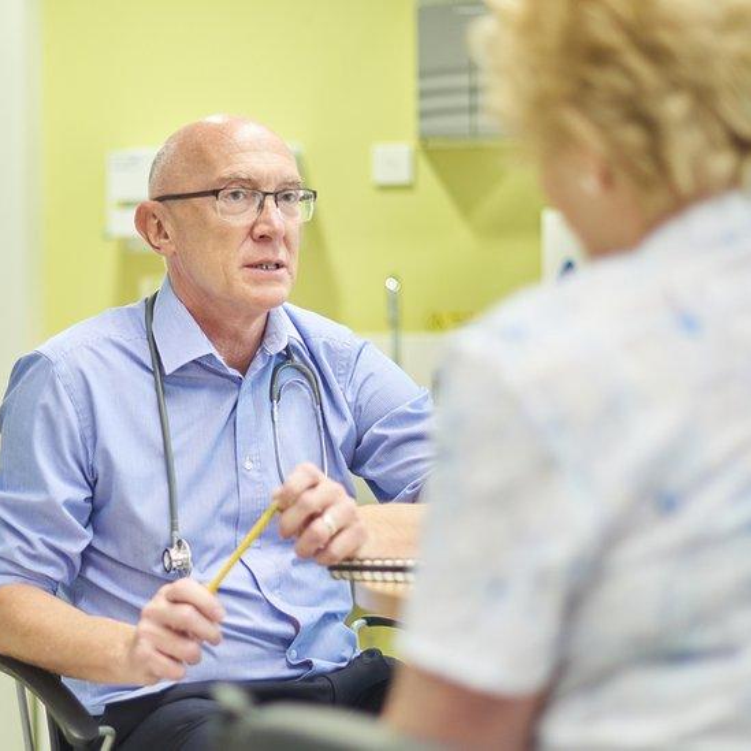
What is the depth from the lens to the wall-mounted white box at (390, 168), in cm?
376.2
